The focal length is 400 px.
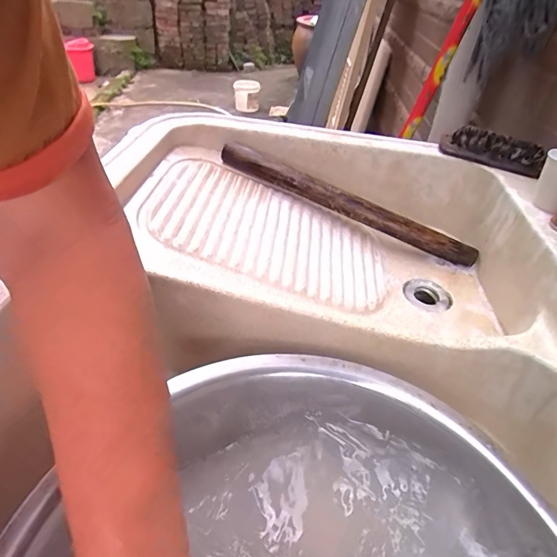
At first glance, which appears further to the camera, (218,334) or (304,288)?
(304,288)

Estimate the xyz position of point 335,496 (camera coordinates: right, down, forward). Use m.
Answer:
(0.050, 0.191, 0.346)

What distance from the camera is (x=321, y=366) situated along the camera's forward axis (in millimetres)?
389

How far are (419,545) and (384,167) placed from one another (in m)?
0.50

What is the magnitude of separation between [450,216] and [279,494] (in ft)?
1.59

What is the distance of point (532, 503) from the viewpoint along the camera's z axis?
310 mm

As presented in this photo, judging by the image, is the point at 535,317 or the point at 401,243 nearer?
the point at 535,317

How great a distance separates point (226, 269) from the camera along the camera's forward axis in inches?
17.80

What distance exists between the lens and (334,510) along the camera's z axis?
339 mm

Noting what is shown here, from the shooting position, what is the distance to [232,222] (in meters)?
0.52

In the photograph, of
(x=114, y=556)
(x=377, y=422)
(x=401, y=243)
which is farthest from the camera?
(x=401, y=243)

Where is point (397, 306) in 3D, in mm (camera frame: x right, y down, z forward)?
(154, 36, 512)

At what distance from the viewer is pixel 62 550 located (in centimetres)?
32.0

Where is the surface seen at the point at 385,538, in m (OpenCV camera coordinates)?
(0.087, 0.212, 0.322)

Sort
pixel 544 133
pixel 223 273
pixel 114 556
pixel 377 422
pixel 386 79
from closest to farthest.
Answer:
1. pixel 114 556
2. pixel 377 422
3. pixel 223 273
4. pixel 544 133
5. pixel 386 79

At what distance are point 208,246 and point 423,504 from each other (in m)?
0.33

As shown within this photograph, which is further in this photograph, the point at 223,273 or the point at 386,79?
the point at 386,79

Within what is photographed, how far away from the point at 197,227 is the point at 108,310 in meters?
0.27

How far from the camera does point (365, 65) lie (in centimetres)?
189.2

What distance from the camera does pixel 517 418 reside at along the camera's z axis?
41.2 centimetres

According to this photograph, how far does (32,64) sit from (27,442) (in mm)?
302

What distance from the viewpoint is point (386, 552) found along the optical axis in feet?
1.04

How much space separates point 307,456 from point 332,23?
108.7 cm
